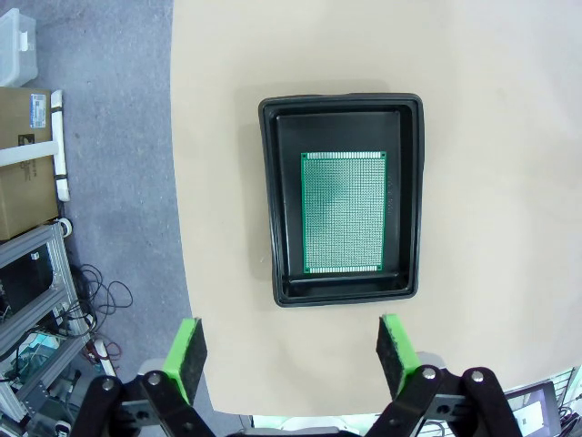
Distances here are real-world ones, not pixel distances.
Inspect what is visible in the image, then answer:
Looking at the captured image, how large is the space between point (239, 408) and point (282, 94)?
1.281 feet

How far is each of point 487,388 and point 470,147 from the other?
26.6cm

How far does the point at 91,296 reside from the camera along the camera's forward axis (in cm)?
137.0

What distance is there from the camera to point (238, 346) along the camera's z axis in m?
0.362

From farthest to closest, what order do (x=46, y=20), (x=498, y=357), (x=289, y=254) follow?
1. (x=46, y=20)
2. (x=498, y=357)
3. (x=289, y=254)

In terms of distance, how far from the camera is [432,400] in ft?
0.291

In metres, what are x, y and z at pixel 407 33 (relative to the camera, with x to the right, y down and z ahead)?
(0.110, -0.178, 0.259)

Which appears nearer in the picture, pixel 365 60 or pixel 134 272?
pixel 365 60

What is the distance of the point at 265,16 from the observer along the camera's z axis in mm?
260

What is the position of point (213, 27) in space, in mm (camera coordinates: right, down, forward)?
(-72, -182, 263)

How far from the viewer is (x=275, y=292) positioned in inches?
11.87

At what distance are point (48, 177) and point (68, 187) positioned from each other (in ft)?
0.345

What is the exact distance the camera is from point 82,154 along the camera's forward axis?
1.154 m

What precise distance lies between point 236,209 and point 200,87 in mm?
122

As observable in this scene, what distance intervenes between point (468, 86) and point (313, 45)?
15.7 cm

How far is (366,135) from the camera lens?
287 millimetres

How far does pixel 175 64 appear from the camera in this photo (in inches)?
10.77

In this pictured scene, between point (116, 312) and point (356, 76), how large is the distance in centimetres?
154.4

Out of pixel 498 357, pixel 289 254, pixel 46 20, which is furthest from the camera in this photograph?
pixel 46 20

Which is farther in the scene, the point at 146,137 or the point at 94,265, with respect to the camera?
the point at 94,265

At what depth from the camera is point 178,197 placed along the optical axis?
31.1cm

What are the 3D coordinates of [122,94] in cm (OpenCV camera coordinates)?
(-64.6, -49.2, 107.7)
